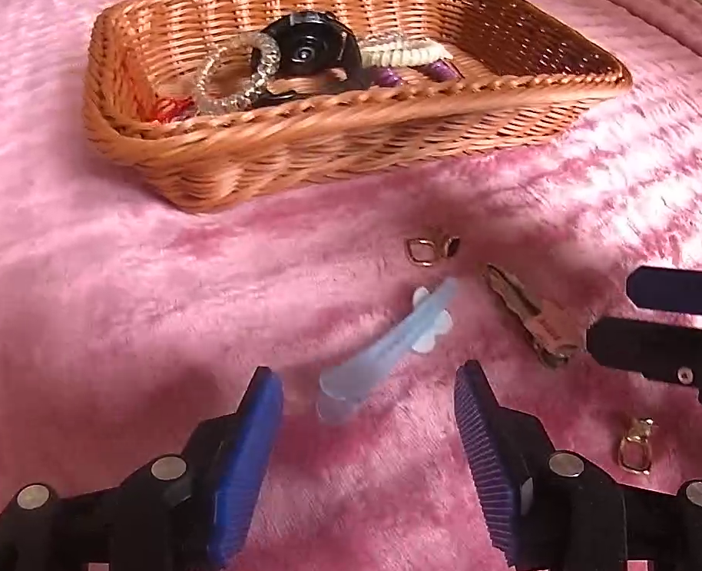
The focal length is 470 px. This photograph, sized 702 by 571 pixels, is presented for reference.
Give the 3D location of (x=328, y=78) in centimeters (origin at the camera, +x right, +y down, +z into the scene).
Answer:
(-1.4, -12.2, 26.0)

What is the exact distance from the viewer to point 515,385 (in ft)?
0.524

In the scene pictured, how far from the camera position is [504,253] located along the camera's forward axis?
0.662 ft

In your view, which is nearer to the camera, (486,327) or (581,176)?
(486,327)

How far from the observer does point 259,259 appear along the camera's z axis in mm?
190

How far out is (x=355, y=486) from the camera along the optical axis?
13.4 centimetres

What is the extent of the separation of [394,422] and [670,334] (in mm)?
93

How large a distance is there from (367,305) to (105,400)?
0.336 feet

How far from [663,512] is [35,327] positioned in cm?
20.4

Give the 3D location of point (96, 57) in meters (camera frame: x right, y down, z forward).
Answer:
(-0.123, -0.107, 0.183)

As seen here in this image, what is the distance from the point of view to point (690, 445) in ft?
0.468

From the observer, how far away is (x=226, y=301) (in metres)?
0.175

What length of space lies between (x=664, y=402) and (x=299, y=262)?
0.527ft

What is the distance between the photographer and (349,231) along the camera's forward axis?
0.204m

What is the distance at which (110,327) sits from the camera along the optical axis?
0.529ft

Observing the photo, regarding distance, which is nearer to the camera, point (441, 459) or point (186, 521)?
point (186, 521)

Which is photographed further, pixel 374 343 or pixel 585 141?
pixel 585 141

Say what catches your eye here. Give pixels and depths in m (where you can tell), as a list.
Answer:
- gold clasp (637, 443): 0.144 m
- clear bracelet (236, 74)
- brown hair clip (531, 320): 0.178 m
- wicker basket (216, 170): 0.172 m
- black watch (312, 48): 0.235 m
- pale blue hair clip (381, 355): 0.164 m
